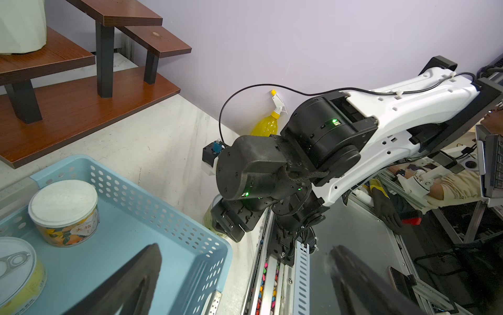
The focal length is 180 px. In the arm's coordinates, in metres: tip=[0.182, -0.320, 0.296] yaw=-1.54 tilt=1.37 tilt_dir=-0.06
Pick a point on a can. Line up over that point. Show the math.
Can: at (63, 213)
Going straight down, the gripper lands: below the picture
Offset right in the picture ≈ -0.172 m
Offset up in the picture ≈ 0.091 m
Picture right, in the arm's axes = (cos(yaw), sin(yaw)) = (cos(-1.54), sin(-1.54)) = (0.031, -1.000)
Picture up, in the arm's axes = (-sin(yaw), cos(yaw)) = (1.000, 0.031)
Move = offset right × picture right + offset up × picture up = -0.172 × (0.031, -1.000) + 0.091 × (1.000, 0.031) = (0.086, 0.175) m
Target = tip + move = (0.182, -0.320) + (0.086, 0.175) = (0.268, -0.145) m
Length of the move = √(0.086² + 0.175²) = 0.195 m
Lined up to begin with (within 0.02 m)? 0.195 ≥ 0.02, so no
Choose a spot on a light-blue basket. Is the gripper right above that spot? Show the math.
Light-blue basket: at (138, 221)
Going straight down, the gripper lands: below the picture
Offset right in the picture ≈ -0.096 m
Offset up in the picture ≈ 0.142 m
Picture right, in the arm's axes = (cos(yaw), sin(yaw)) = (cos(-1.54), sin(-1.54)) = (0.031, -1.000)
Picture up, in the arm's axes = (-sin(yaw), cos(yaw)) = (1.000, 0.031)
Move = offset right × picture right + offset up × picture up = -0.096 × (0.031, -1.000) + 0.142 × (1.000, 0.031) = (0.139, 0.100) m
Target = tip + move = (0.182, -0.320) + (0.139, 0.100) = (0.321, -0.220) m
Length of the move = √(0.139² + 0.100²) = 0.171 m
Lined up (within 0.02 m)? 0.171 ≥ 0.02, so no
